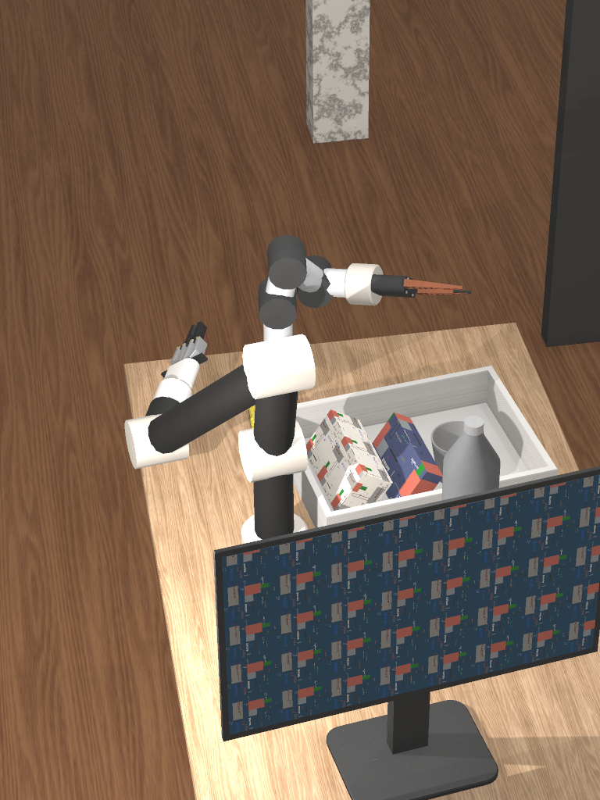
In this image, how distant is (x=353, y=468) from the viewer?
340.9 cm

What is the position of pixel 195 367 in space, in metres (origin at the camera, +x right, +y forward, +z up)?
(-0.179, 3.573, 0.056)

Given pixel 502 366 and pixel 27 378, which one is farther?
pixel 27 378

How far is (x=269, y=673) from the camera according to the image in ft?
9.306

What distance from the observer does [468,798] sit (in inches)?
117.22

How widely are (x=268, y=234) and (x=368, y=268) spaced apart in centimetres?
194.3

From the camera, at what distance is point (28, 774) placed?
408.9cm

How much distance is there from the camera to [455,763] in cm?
301.6

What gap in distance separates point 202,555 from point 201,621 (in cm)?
15.6

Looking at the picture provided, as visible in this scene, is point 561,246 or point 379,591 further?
point 561,246

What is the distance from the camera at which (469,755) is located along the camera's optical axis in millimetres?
3028

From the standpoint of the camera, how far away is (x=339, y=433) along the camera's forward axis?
3471 mm

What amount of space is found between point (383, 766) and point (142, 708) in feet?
4.249

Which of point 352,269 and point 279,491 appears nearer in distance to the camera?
point 279,491

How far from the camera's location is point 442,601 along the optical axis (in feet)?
9.380

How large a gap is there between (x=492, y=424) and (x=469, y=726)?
733mm

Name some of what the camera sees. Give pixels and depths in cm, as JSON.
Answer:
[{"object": "box", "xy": [346, 462], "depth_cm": 343.0}]

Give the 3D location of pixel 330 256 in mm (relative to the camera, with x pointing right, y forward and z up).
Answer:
(82, 5527, 380)
